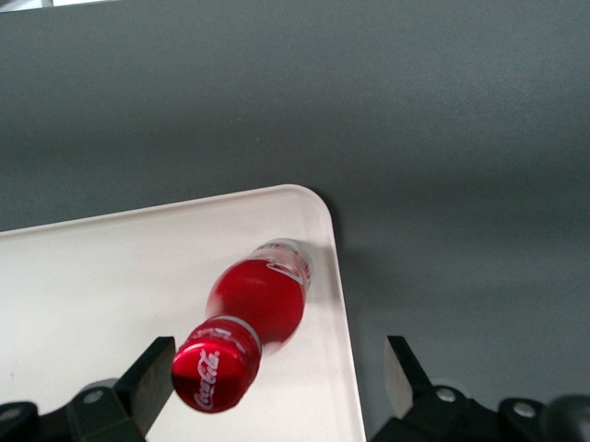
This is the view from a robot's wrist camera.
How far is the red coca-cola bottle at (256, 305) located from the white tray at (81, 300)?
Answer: 22.9 cm
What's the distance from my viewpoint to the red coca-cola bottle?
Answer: 15.9 cm
